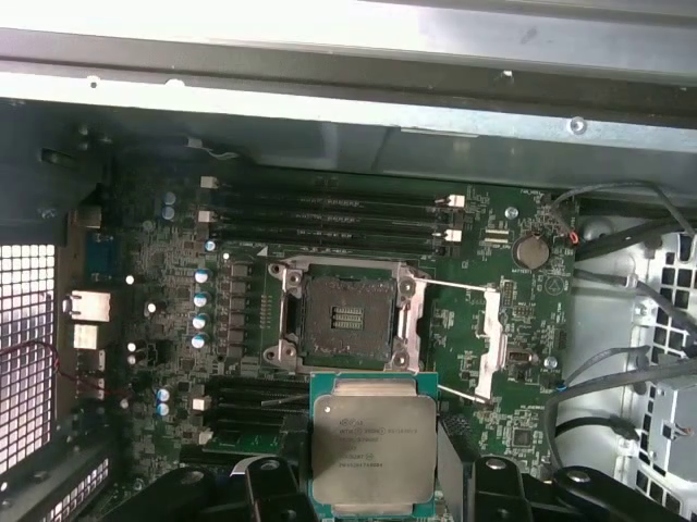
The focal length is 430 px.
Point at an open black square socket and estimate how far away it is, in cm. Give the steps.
Pixel: (345, 318)
Edge pixels: (281, 313), (417, 319)
Span in pixels = √((417 - 281)² + (319 - 313)²) = 136 px
Real span ≈ 8.5 cm
Depth = focal length × real span / span in pixels = 430 × 8.5 / 136 = 26.9 cm
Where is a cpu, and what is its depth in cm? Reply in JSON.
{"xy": [374, 451], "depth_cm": 14.5}
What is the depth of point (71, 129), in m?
0.193
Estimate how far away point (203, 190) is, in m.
0.261
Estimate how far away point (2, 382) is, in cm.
20.5
